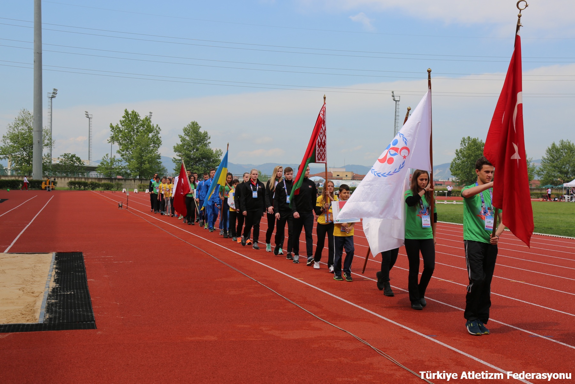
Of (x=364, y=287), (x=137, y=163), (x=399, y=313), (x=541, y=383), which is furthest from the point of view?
(x=137, y=163)

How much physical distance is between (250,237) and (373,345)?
34.0 ft

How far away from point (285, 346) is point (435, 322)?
2.15 metres

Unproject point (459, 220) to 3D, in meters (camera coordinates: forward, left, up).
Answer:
(24.70, -8.47, -1.39)

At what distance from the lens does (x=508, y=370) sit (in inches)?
182

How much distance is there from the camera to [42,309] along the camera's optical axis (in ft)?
21.0

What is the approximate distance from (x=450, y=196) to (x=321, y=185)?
25.1 metres

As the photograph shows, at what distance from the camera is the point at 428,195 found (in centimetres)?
700

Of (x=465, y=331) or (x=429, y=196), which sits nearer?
(x=465, y=331)

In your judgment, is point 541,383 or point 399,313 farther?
point 399,313

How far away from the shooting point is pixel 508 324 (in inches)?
248

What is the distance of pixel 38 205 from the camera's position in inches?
1147

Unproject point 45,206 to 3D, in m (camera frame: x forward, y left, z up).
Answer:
(28.61, 13.83, -0.83)

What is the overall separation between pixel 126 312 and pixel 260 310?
1.72 metres

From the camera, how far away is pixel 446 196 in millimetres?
68000

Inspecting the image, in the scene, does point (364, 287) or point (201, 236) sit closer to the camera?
point (364, 287)

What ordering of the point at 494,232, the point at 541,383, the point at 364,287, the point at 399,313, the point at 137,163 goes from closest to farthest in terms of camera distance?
the point at 541,383 → the point at 494,232 → the point at 399,313 → the point at 364,287 → the point at 137,163

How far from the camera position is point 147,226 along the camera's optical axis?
60.6 feet

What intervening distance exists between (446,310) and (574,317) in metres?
1.66

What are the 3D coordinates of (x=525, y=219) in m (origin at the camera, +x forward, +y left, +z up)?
(5.57, -2.65, -0.30)

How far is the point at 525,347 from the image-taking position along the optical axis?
5316 mm

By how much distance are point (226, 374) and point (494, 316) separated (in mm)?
4033

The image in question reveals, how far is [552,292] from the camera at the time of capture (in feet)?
28.0
